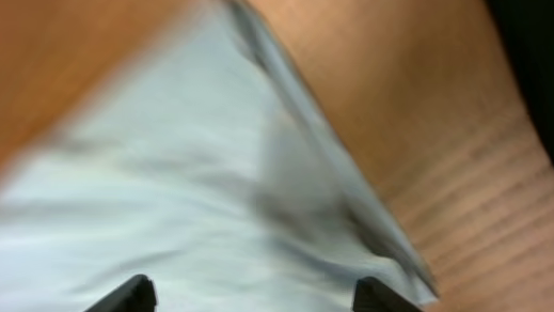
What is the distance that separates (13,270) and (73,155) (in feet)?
0.398

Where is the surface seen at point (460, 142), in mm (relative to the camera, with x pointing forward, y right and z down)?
(150, 77, -5)

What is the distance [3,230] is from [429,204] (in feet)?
0.865

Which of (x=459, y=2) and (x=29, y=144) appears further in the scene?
(x=29, y=144)

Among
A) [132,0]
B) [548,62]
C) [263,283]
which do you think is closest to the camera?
[548,62]

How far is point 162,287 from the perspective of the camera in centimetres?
20.9

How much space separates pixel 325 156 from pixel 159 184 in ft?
0.289

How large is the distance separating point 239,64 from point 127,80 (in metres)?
0.058

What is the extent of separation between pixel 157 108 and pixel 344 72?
0.290ft

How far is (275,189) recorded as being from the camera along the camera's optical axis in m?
0.169

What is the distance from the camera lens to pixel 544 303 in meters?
0.169

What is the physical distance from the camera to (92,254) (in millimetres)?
210

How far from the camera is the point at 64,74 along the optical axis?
17.4 cm

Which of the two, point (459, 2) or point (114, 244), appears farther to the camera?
point (114, 244)

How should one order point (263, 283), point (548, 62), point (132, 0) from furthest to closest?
point (263, 283)
point (132, 0)
point (548, 62)

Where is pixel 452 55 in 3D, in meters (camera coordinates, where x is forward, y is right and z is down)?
(0.140, 0.068, -0.039)

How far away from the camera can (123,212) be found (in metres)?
0.192

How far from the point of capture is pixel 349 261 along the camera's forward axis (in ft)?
0.577

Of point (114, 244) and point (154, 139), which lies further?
point (114, 244)

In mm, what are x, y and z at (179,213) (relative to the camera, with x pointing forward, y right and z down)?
(185, -53, 31)

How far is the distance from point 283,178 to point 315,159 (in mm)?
18

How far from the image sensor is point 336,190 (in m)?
0.165

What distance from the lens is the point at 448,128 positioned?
0.490ft
